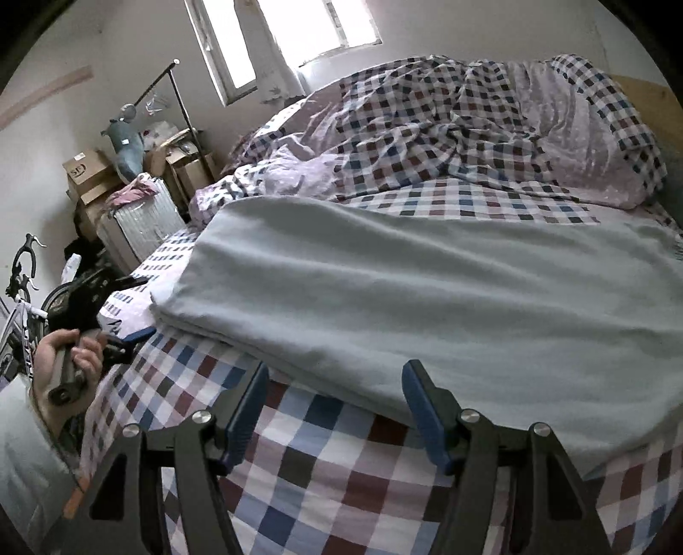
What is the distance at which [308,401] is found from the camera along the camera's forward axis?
0.630 feet

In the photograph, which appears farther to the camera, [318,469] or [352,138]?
[352,138]

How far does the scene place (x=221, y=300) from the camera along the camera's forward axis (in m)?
0.311

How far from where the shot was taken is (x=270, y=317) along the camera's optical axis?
26.3 cm

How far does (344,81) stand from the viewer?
0.659 metres

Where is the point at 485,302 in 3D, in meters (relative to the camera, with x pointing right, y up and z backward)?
(0.139, -0.007, -0.217)

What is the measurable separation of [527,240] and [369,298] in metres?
0.220

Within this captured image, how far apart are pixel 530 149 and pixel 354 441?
66.2 centimetres

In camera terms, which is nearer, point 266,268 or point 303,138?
point 266,268

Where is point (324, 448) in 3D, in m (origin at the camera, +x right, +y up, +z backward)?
(-0.009, -0.104, -0.157)

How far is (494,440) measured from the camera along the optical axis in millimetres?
60

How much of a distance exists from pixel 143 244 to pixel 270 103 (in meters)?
0.932

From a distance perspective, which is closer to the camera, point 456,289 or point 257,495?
point 257,495

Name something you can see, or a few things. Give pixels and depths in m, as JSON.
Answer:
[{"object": "grey garment", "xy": [427, 299], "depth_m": 0.232}, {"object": "checked bed", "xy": [320, 482], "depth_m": 0.138}]

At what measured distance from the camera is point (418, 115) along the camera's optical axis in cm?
58.3

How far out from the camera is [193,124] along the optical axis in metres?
1.212

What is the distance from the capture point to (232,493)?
0.144m

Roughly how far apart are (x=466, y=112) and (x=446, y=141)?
0.510 feet
